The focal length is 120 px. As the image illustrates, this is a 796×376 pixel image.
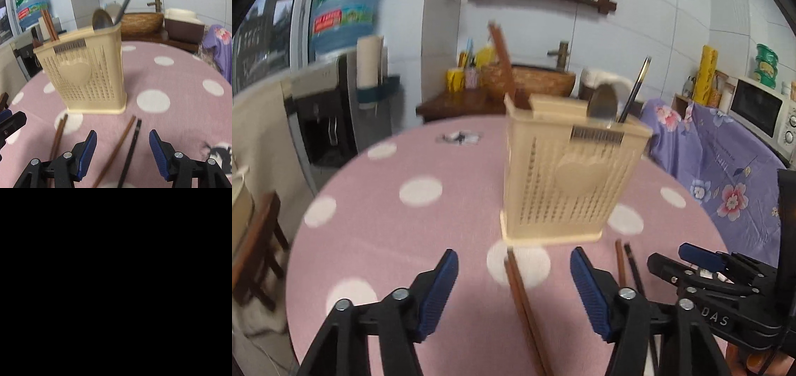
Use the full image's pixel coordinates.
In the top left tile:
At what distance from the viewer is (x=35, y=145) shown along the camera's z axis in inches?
7.59

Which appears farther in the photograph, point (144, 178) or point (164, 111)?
point (164, 111)

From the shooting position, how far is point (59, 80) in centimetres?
19.2

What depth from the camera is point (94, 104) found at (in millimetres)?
224

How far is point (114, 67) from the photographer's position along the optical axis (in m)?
0.16

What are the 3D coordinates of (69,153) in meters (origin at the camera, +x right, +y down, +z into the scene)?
(-0.034, 0.042, 0.073)

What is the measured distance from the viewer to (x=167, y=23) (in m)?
0.50

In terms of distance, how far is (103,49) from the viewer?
5.68 inches

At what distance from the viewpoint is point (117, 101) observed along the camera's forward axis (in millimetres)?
211

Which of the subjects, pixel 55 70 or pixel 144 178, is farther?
pixel 55 70

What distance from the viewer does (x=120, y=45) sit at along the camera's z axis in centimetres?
17.0

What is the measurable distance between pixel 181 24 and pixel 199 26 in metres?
0.10

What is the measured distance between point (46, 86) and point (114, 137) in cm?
32.0

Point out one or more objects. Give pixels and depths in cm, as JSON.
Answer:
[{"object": "brown chopstick", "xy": [111, 160], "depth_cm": 15.8}, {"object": "black chopstick", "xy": [128, 162], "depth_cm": 15.2}, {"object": "cream slotted utensil holder", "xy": [84, 74], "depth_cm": 17.5}]

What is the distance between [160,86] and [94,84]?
0.540 ft

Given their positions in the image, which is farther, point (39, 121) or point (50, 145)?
point (39, 121)

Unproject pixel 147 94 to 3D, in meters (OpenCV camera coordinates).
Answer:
(0.069, 0.002, 0.257)

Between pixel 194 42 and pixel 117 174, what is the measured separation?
0.67 metres
